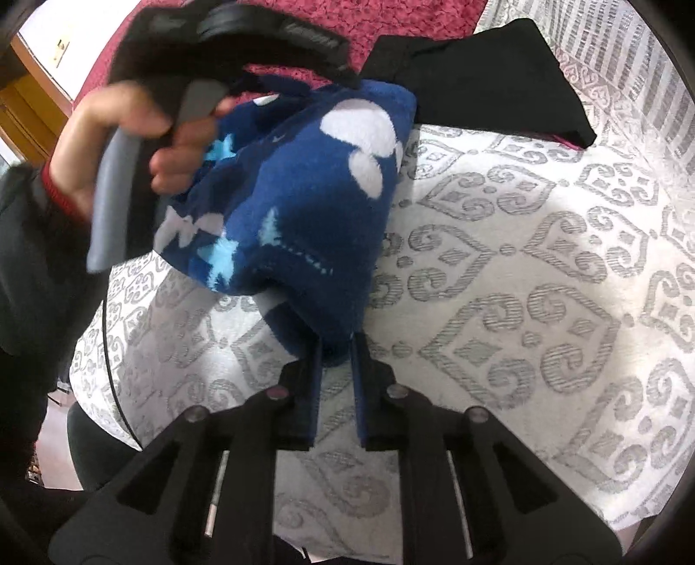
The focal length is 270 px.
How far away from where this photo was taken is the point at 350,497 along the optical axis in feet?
0.36

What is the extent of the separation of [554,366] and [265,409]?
0.13 m

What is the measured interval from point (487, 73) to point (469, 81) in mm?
30

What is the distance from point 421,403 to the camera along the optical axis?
72 mm

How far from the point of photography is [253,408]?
69mm

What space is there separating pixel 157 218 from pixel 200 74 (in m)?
0.09

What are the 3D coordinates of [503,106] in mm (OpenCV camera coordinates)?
(180, -186, 204)

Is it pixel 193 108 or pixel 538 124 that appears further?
pixel 538 124

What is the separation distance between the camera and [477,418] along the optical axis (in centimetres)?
6.1

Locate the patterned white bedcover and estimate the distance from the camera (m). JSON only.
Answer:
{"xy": [542, 270], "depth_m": 0.127}

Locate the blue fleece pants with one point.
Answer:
(303, 208)

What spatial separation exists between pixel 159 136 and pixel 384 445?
17.0 centimetres

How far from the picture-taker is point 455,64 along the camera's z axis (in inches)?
9.71

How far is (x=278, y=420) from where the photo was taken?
2.69 inches

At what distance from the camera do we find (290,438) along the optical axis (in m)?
0.06

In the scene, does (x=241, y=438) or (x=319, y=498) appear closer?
(x=241, y=438)

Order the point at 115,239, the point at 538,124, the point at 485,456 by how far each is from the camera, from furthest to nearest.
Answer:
the point at 538,124 > the point at 115,239 > the point at 485,456

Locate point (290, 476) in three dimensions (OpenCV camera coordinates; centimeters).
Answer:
(-2.9, 12.1, 12.7)

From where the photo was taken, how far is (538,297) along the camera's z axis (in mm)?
117
